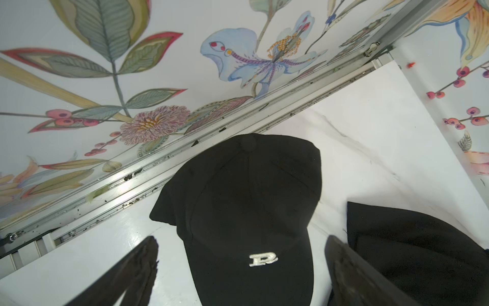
Input: How far am I from the black cap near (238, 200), measured at the fingertips (mm)? A rough figure will do.
Output: 60
